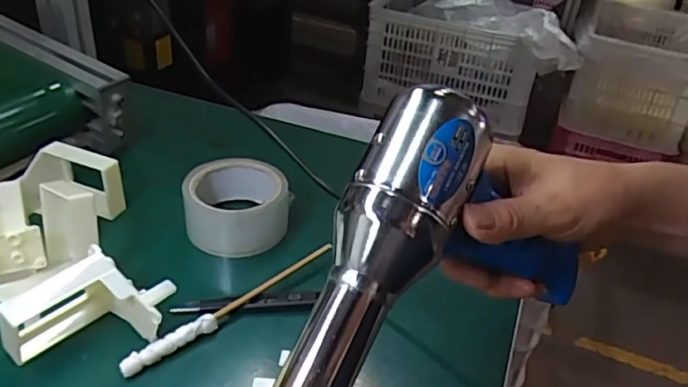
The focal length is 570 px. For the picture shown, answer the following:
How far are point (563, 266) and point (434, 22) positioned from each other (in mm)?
1588

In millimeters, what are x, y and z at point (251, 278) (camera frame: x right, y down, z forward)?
(-82, 76, 514)

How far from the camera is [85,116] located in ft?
1.990

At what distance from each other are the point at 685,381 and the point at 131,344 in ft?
4.878

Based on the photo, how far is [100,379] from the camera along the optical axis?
15.61 inches

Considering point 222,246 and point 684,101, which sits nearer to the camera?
point 222,246

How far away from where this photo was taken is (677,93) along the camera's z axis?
1755 millimetres

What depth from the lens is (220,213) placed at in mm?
494

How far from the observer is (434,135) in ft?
0.862

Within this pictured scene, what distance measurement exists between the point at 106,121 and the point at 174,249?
177mm

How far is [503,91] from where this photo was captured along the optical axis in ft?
5.884

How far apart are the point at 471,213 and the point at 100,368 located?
11.37 inches

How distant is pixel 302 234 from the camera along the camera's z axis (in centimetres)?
53.1

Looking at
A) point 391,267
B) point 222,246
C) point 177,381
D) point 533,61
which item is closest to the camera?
point 391,267

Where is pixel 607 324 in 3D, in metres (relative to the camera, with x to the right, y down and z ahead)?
(0.678, 0.336, 1.471)

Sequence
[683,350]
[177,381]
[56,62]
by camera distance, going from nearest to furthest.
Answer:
[177,381] < [56,62] < [683,350]

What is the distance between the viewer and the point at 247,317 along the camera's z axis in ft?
1.473

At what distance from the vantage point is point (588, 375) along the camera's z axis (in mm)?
1427

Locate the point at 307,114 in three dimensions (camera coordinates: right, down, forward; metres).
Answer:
(-0.070, -0.152, 1.104)

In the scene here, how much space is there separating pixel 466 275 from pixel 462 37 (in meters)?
1.605

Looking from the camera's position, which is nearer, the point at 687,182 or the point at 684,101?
the point at 687,182

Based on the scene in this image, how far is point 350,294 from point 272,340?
0.657 feet

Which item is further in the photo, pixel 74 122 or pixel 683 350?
pixel 683 350
